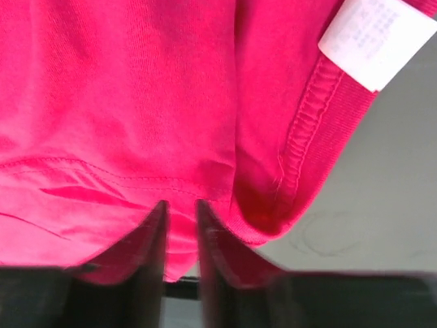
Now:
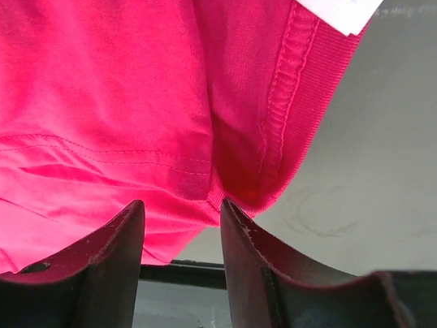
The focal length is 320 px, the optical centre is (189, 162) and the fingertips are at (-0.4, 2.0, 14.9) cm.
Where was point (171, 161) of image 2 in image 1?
[194, 189]
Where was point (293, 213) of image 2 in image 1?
[299, 234]
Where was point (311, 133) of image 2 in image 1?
[328, 169]
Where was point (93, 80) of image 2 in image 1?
[127, 114]
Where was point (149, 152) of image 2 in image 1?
[172, 179]
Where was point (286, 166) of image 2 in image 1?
[301, 196]
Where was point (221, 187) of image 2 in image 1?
[240, 214]
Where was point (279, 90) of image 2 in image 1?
[300, 129]
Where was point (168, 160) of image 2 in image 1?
[191, 187]
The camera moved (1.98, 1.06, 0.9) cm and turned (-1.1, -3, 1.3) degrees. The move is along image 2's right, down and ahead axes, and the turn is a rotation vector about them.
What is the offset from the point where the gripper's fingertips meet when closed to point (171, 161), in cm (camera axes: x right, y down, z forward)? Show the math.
In image 1: (194, 189)
Lens distortion: small
Corrected for the turn = (194, 189) rotated by (1.1, 3, -1.3) degrees = (211, 183)
Shift in x = 211 - 171 = 40 px
Pixels from centre = 211 - 189 = 22 px
Depth = (focal length * move right - pixels from centre * move ahead) / shift = (320 * 1.98 - 22 * 0.9) / 40 = (633.6 - 19.8) / 40 = 613.8 / 40 = 15.3 cm
Right of the camera = (x - centre x) * depth / focal length = (171 - 189) * 15.3 / 320 = -0.9 cm
Down from the camera = (y - centre y) * depth / focal length = (161 - 162) * 15.3 / 320 = 0.0 cm
From the fingertips = (right, down, depth) - fingertips = (-0.9, 0.0, 15.3) - (-0.4, 2.0, 14.9) = (-0.5, -2.0, 0.4) cm
If I closed now, would that point be between the fingertips? no
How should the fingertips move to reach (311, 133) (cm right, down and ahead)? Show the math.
In image 1: (328, 169)
Lens distortion: small
Corrected for the turn = (328, 169) rotated by (1.1, 3, -1.3) degrees = (348, 160)
Shift in x = 348 - 311 = 37 px
Pixels from centre = 348 - 189 = 159 px
Depth = (focal length * move right - pixels from centre * move ahead) / shift = (320 * 1.98 - 159 * 0.9) / 37 = (633.6 - 143.1) / 37 = 490.5 / 37 = 13.3 cm
Right of the camera = (x - centre x) * depth / focal length = (311 - 189) * 13.3 / 320 = 5.1 cm
Down from the camera = (y - centre y) * depth / focal length = (133 - 162) * 13.3 / 320 = -1.2 cm
From the fingertips = (right, down, depth) - fingertips = (5.1, -1.2, 13.3) - (-0.4, 2.0, 14.9) = (5.5, -3.2, -1.6) cm
If I closed now, would that point be between the fingertips? no
